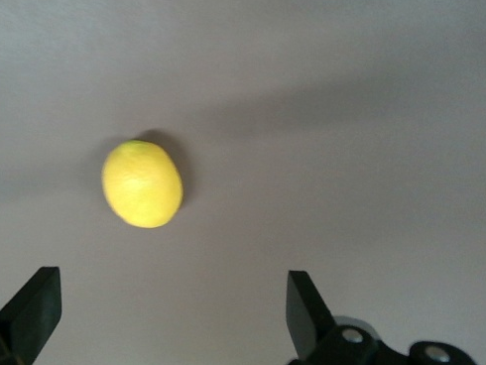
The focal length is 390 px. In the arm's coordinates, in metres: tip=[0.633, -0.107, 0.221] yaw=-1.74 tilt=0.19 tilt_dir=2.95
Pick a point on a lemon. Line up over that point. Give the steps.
Lemon: pixel (141, 177)
Spot straight below the gripper: (188, 143)
Offset right in the picture ≈ -0.039 m
Offset up in the picture ≈ -0.014 m
Picture right, in the arm's axes = (cos(yaw), sin(yaw)) = (cos(-1.74), sin(-1.74)) = (-0.168, -0.986)
Picture up, in the arm's axes = (-sin(yaw), cos(yaw)) = (0.986, -0.168)
Move = offset right * picture right + offset up * picture up = -0.039 * (-0.168, -0.986) + (-0.014) * (0.986, -0.168) = (-0.007, 0.041) m
Goal = tip + move = (0.633, -0.107) + (-0.007, 0.041) = (0.626, -0.066) m
Distance to move = sqrt((-0.007)^2 + 0.041^2) = 0.042 m
Lined up already (within 0.02 m)? 0.042 >= 0.02, so no
